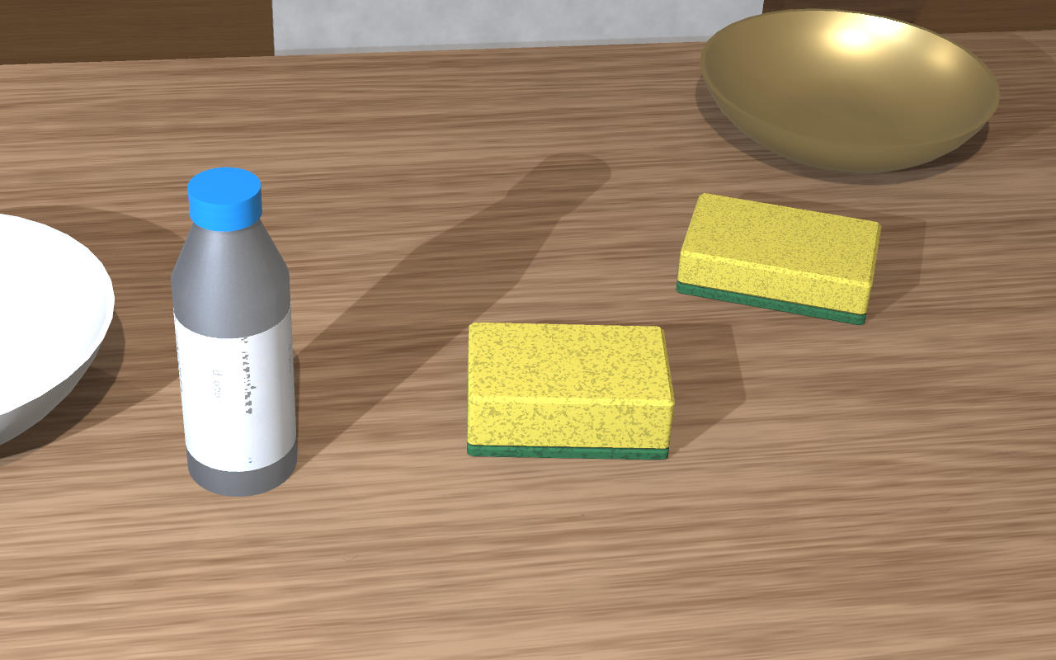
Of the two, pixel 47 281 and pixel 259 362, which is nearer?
pixel 259 362

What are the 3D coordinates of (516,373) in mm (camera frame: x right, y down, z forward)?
(-6, 20, 805)

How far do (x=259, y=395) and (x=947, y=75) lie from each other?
1.801 ft

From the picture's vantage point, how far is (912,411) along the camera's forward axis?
85.3cm

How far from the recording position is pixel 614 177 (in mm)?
1024

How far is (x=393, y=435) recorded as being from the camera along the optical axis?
81.9cm

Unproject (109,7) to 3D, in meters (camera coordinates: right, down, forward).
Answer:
(-0.621, -0.478, 2.549)

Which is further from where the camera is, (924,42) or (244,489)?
(924,42)

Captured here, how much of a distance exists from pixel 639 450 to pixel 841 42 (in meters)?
0.43

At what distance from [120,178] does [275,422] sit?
294 millimetres

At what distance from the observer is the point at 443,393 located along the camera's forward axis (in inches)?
33.34

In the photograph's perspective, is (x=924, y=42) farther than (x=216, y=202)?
Yes

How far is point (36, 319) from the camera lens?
852mm

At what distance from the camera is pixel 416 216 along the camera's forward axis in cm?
97.8

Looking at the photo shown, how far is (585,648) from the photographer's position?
0.71 metres

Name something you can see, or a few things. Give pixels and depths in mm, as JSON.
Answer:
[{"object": "bottle", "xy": [233, 340], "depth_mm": 727}]

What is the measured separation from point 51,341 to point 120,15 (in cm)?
179.2

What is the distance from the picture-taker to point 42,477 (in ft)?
2.57
